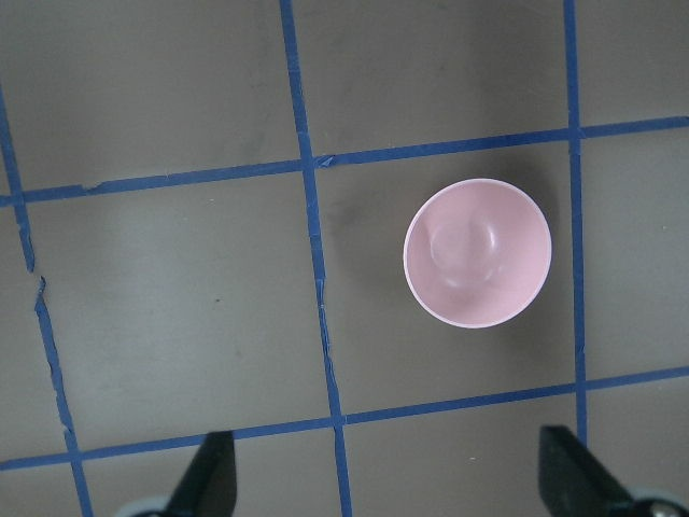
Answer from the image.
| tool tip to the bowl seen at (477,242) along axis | 0.290 meters |
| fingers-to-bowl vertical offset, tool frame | 0.043 meters up |
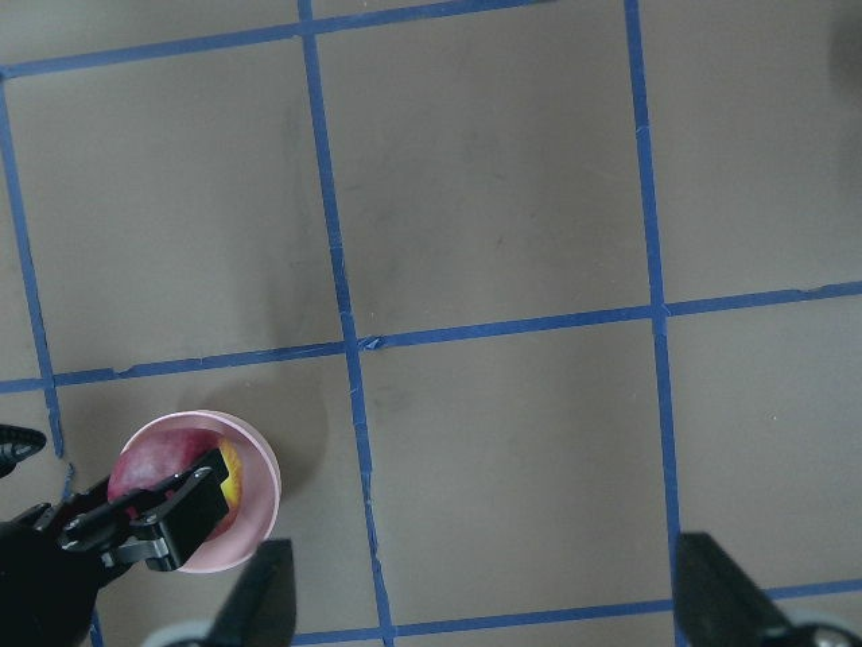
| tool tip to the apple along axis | 0.254 meters |
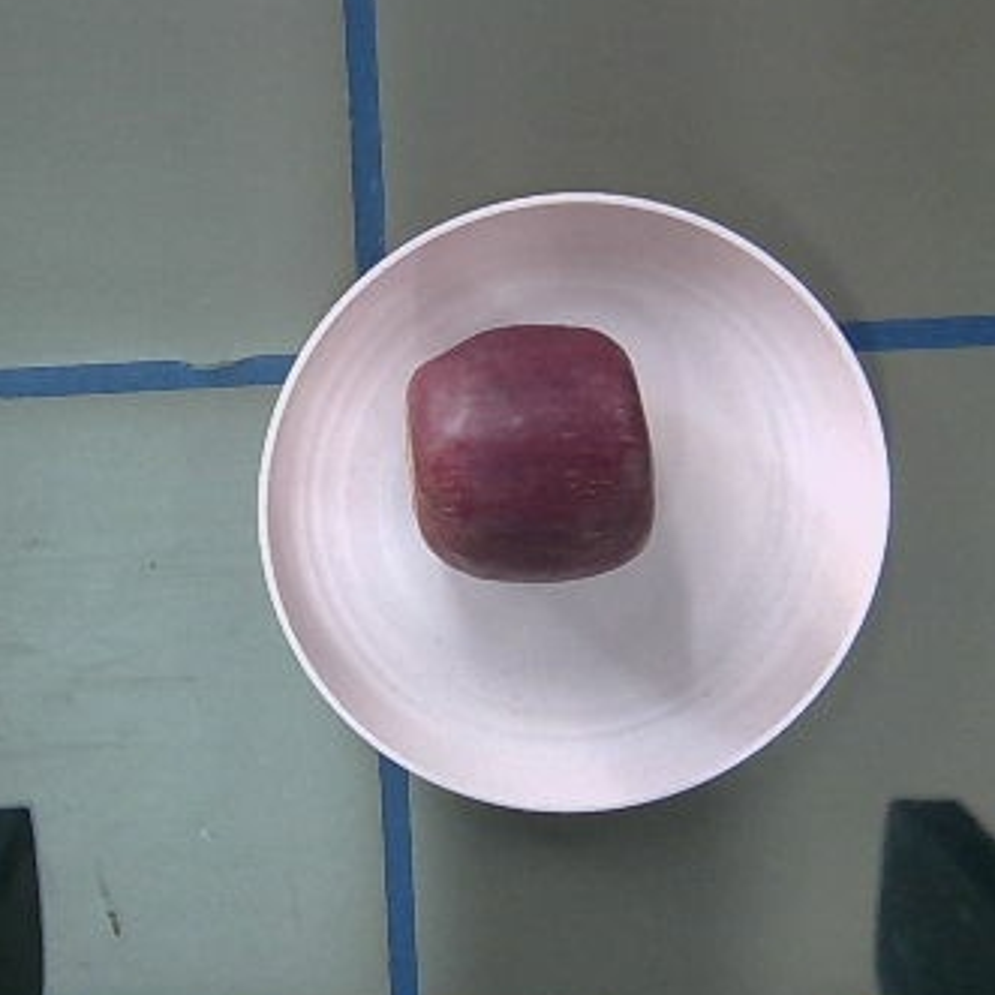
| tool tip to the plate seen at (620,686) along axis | 0.300 meters |
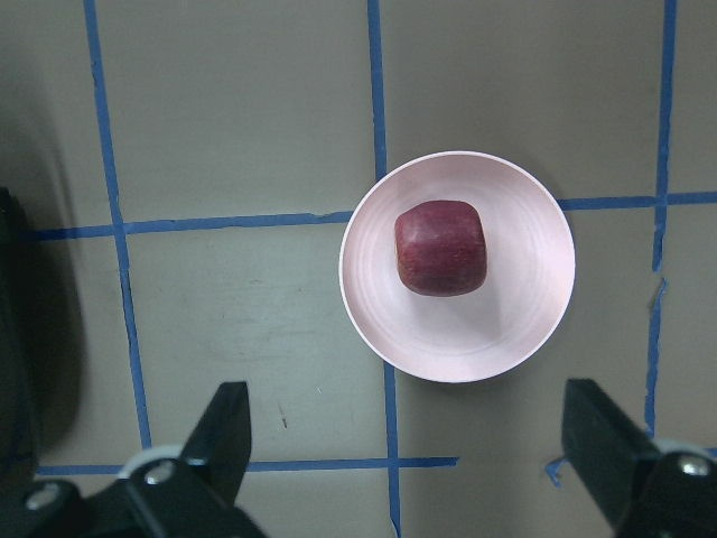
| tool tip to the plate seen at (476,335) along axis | 0.299 meters |
